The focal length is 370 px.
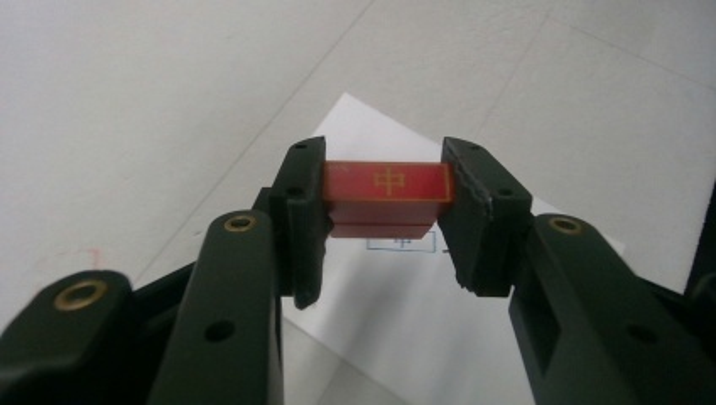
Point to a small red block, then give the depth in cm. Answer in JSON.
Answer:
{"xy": [387, 196], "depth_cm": 8.4}

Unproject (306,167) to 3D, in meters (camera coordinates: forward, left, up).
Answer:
(0.088, 0.012, 0.008)

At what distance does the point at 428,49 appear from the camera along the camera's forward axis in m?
0.202

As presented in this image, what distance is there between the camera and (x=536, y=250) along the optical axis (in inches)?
2.91

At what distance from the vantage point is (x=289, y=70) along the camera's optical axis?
0.197m

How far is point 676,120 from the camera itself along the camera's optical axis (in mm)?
187

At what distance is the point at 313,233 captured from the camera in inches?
3.16

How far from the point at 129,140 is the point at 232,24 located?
3.44 inches

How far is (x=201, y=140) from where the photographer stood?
18.1 centimetres

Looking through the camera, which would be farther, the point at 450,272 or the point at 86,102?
the point at 86,102

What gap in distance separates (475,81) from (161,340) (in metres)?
0.185

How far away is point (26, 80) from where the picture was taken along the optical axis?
195 millimetres

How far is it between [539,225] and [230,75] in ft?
0.576

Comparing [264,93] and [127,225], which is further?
[264,93]

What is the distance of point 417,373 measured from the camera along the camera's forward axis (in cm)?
14.3

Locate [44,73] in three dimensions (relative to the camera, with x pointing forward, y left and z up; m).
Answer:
(0.196, 0.169, 0.070)

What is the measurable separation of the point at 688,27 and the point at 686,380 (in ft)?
0.831

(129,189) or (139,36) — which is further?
(139,36)
